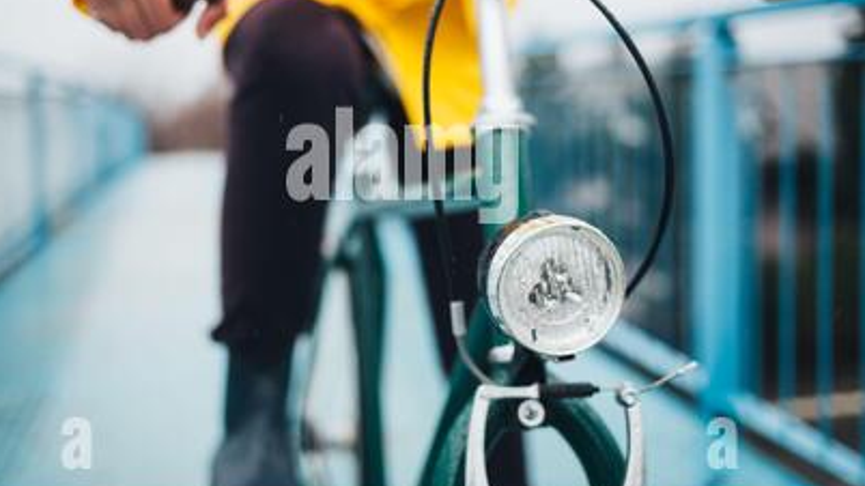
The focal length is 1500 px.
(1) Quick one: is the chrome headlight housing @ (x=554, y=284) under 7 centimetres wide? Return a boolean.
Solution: False
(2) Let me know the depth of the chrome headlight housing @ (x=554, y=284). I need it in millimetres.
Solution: 956
